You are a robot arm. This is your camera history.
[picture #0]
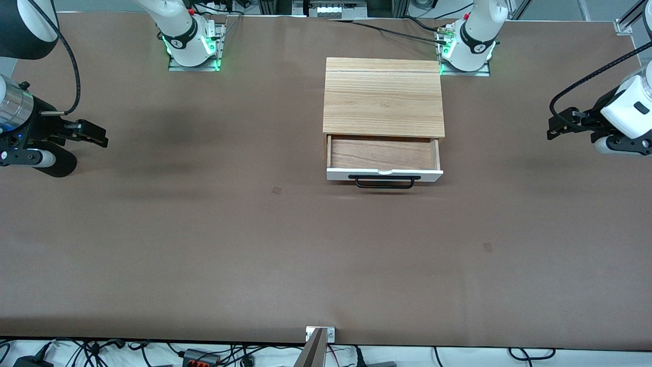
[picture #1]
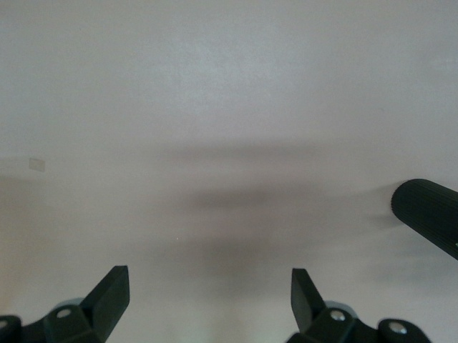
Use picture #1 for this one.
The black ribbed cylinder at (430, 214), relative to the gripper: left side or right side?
right
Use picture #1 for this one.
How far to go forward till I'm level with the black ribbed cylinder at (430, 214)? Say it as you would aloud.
two hundred seventy-nine millimetres
